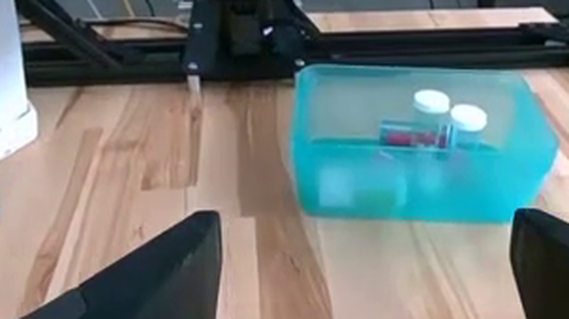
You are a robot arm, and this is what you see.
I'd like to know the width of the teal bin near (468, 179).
About 6.9 inches, judging by the image.

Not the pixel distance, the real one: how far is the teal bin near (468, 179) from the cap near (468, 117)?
Around 2.0 inches.

